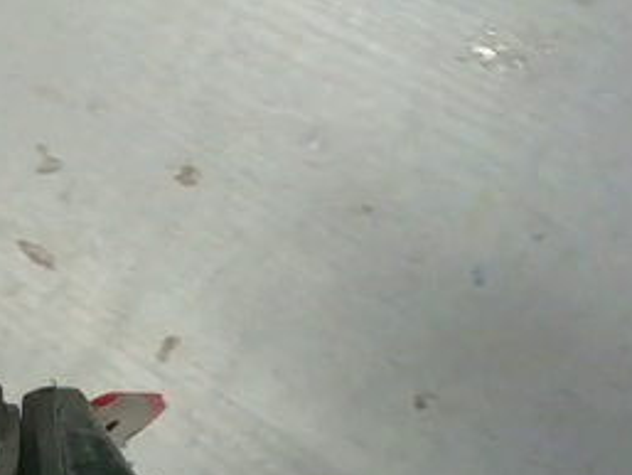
Operator: From the viewpoint of this shot, is the spot at pixel (102, 461) under 19 cm away? Return a boolean.
Robot: true
Operator: From the viewpoint of this shot, is the spot at pixel (559, 212) under 60 cm away? Return a boolean.
Robot: true
Operator: From the viewpoint of this shot, is the spot at pixel (281, 281) under 40 cm away? Return a boolean.
Robot: true
